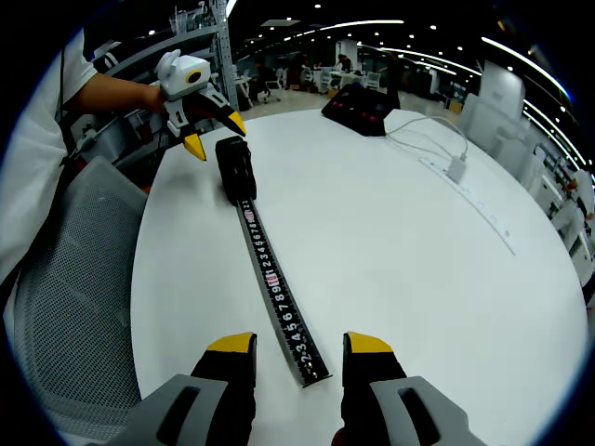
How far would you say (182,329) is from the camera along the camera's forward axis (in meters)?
0.156

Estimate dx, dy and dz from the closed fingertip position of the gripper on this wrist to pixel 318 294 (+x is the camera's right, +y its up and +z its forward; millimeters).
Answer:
(14, 7, 54)

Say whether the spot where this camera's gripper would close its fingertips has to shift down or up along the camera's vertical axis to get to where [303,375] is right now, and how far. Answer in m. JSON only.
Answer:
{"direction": "down", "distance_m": 0.046}

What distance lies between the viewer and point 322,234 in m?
0.222

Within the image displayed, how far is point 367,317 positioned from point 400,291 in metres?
0.045

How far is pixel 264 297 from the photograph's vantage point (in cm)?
17.9

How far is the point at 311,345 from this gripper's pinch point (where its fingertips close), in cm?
3.1

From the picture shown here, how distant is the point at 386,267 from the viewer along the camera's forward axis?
192 mm

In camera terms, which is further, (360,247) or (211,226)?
(211,226)

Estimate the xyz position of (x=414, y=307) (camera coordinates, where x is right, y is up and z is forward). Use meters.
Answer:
(0.113, -0.070, 0.163)

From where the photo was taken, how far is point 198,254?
212 mm

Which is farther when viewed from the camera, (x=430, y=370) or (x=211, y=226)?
(x=211, y=226)

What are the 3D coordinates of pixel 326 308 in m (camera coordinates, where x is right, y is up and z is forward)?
(0.025, -0.066, 0.171)

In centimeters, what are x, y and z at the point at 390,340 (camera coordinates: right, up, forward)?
(8.2, -9.4, 14.6)

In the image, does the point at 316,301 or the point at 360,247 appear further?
the point at 360,247

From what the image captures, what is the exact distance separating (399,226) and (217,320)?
0.232 metres

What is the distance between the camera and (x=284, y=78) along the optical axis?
12.648 ft

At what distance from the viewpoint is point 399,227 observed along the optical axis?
0.225 metres

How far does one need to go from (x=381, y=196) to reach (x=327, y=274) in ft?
0.479

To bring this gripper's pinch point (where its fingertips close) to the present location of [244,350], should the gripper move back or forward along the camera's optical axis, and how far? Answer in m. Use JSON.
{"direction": "back", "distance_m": 0.045}

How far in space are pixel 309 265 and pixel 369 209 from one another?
0.372 ft

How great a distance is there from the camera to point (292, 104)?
3.099 m

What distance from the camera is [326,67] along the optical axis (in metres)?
3.193

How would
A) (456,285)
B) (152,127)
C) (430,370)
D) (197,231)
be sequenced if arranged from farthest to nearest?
1. (152,127)
2. (197,231)
3. (456,285)
4. (430,370)

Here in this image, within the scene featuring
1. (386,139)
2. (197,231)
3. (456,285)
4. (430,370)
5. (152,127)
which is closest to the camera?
(430,370)

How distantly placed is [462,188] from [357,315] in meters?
0.330

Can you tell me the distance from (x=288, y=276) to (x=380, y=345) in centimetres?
12.3
